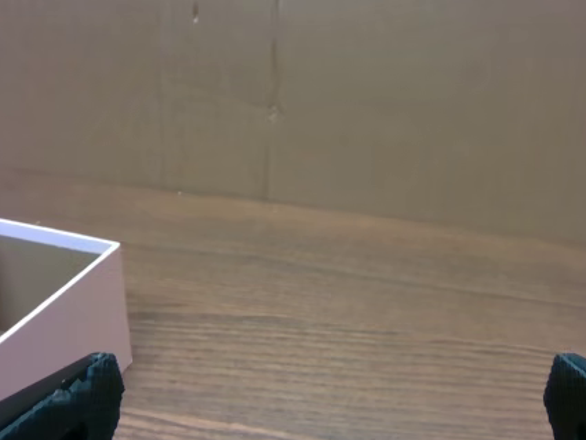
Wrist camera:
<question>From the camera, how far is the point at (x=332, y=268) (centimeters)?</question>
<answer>Estimated at 49.7 cm.</answer>
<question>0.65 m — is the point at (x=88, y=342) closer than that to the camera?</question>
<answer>yes</answer>
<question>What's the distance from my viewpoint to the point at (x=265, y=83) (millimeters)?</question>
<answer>Roughly 571 mm.</answer>
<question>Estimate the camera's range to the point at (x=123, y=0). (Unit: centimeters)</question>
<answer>55.1 cm.</answer>
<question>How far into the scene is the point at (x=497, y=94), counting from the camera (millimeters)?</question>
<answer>Depth: 533 mm.</answer>
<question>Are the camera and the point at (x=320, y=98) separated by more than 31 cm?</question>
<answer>yes</answer>
